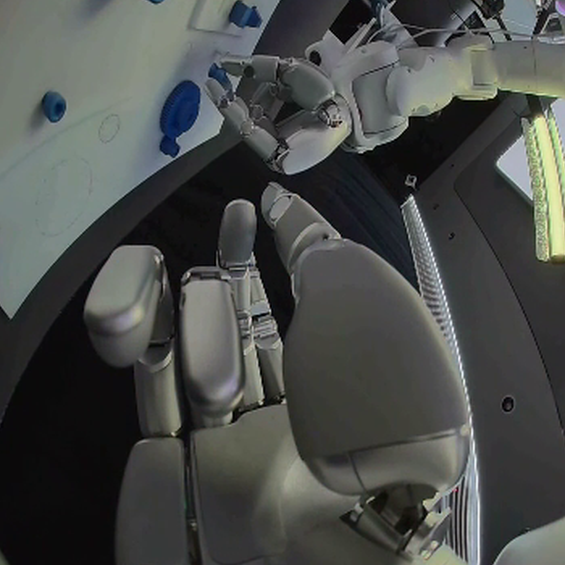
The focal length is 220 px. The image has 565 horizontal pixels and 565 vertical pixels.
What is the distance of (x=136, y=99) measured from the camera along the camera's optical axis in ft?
0.489

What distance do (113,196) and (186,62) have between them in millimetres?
143

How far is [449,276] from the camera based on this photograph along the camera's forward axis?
5.559 feet

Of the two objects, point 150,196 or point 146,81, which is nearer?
point 146,81

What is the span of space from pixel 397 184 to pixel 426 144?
66.3 cm

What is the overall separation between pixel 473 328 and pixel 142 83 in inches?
79.63

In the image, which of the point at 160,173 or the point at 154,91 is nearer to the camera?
the point at 154,91

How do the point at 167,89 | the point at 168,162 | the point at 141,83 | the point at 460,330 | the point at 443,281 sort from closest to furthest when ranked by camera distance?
the point at 141,83 → the point at 167,89 → the point at 168,162 → the point at 460,330 → the point at 443,281

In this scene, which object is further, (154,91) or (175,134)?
(175,134)

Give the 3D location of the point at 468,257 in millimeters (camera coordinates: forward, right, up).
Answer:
(1550, 1733, 179)

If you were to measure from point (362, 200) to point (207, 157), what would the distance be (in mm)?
1792

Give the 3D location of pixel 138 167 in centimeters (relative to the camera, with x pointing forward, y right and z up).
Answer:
(21.6, -17.6, 10.9)

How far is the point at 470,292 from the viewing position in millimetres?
1414

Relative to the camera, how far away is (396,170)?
272.2cm

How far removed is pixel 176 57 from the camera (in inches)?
6.16

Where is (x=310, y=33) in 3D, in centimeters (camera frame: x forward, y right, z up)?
(41.8, 6.2, 52.3)

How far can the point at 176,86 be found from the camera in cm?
18.8

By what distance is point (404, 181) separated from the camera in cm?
277.8

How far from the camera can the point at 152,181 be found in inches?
11.10

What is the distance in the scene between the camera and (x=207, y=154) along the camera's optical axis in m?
0.427

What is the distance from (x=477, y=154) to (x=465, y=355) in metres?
2.109

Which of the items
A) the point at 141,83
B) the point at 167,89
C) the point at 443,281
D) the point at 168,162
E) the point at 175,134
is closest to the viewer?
the point at 141,83

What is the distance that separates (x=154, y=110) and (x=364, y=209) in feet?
6.394
